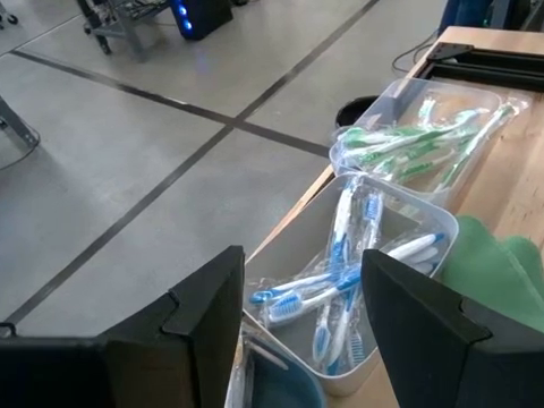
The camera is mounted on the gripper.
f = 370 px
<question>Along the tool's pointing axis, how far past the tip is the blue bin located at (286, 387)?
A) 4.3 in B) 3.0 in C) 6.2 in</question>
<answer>C</answer>
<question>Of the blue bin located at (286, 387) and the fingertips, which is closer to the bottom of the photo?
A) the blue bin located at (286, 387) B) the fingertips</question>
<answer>A</answer>
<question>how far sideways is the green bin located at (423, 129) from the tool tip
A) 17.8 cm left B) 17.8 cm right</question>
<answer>B</answer>
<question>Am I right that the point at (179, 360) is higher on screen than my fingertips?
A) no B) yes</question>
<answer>A</answer>
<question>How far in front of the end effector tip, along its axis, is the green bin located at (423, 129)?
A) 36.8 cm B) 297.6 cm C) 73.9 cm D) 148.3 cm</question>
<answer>A</answer>
